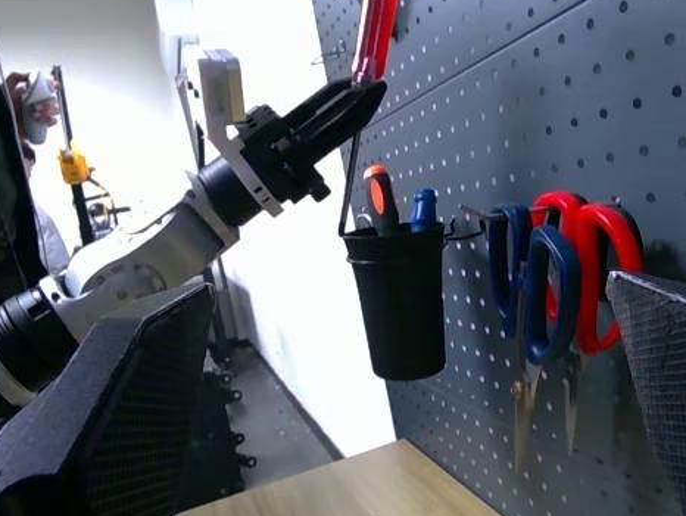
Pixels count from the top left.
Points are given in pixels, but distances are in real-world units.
1. What is the distance between point (21, 310) and point (140, 513), measured point to point? Roughly is fine.
Close to 31 centimeters.
2. please estimate depth for point (74, 394)
Roughly is fine.
Close to 7 centimeters.
3. I need to know which is nearer the camera, point (145, 269) or point (140, 513).
Point (140, 513) is closest.
